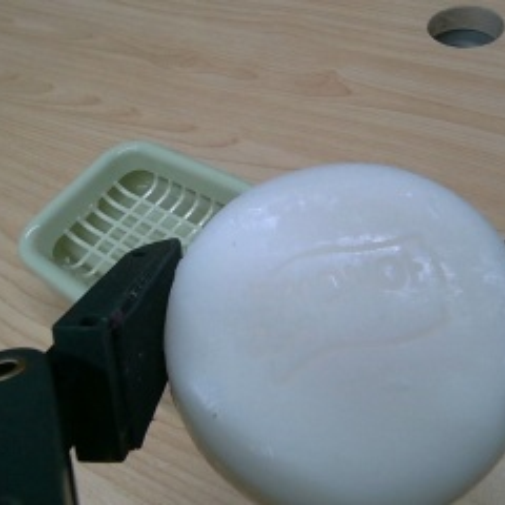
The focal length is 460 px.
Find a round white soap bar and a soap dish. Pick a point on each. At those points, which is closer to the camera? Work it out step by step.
Round white soap bar: pixel (350, 320), depth ≈ 7.2 cm
Soap dish: pixel (146, 194), depth ≈ 23.6 cm
Depths: 7.2 < 23.6
Closer: round white soap bar
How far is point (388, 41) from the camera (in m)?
0.309
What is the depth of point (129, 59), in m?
0.341
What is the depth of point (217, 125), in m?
0.285
